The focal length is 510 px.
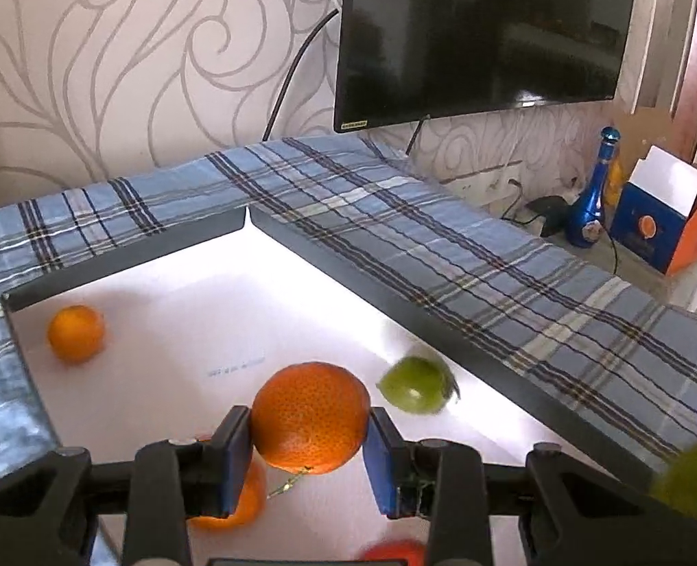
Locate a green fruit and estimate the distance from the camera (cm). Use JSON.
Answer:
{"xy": [417, 384], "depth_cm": 23.8}

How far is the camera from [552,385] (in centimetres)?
27.5

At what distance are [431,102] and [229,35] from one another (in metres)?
0.319

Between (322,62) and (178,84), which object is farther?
(322,62)

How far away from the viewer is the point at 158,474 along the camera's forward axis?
0.084 meters

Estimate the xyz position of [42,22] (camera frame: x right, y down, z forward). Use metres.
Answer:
(-0.311, -0.277, 0.414)

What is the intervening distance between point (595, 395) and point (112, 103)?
0.551m

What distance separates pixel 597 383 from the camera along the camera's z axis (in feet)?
0.907

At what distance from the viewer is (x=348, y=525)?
0.645ft

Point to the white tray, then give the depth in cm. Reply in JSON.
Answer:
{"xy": [187, 309], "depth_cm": 30.4}

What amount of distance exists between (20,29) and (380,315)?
467mm

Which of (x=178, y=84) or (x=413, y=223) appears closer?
(x=413, y=223)

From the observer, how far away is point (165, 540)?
0.215 feet

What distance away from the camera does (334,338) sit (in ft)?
0.967

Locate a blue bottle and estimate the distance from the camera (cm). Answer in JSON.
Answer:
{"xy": [595, 199], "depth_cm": 117.1}

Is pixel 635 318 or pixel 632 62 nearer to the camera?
pixel 635 318

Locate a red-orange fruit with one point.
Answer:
(397,551)

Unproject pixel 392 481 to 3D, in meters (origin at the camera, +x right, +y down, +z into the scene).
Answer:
(0.010, 0.043, 0.105)

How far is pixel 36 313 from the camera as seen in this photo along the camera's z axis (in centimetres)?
25.4

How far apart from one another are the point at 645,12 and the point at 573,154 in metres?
0.614

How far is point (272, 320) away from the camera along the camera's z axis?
0.303 meters
